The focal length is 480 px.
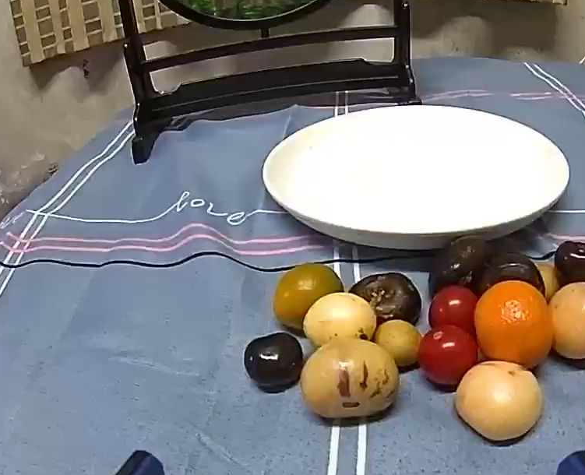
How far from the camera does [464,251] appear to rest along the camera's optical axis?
0.876 ft

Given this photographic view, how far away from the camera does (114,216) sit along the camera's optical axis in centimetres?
44.2

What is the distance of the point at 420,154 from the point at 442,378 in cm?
27.9

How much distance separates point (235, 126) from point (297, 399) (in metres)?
0.424

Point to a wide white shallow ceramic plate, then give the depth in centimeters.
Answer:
(417,177), 41.7 centimeters

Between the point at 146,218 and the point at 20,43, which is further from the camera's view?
the point at 20,43

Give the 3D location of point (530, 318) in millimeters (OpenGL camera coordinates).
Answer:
(115, -37, -209)

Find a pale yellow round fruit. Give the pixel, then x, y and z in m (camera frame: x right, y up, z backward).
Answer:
(498, 401), at (0.092, -0.072, -0.190)

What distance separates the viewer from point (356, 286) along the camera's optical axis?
0.286 meters

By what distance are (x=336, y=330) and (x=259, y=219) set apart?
0.578 feet

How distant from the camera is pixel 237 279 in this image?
0.325 metres

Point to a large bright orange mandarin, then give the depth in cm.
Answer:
(514, 323), 21.0 cm

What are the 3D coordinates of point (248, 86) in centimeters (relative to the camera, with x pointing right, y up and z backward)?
(-6.2, 20.0, -61.2)

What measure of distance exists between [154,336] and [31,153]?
1.409m

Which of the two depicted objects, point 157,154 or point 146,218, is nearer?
point 146,218

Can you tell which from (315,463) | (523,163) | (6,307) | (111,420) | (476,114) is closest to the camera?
(315,463)

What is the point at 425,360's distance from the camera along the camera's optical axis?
0.227 metres

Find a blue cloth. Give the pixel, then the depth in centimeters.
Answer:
[202,462], 21.0 centimeters

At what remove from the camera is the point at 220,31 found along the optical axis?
1.195 metres

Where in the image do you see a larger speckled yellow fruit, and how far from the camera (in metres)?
(348,378), 0.201 metres

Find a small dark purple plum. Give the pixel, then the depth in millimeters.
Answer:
(274, 360), 242 millimeters

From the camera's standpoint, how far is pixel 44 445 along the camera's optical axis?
0.754ft

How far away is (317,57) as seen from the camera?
1.215 meters
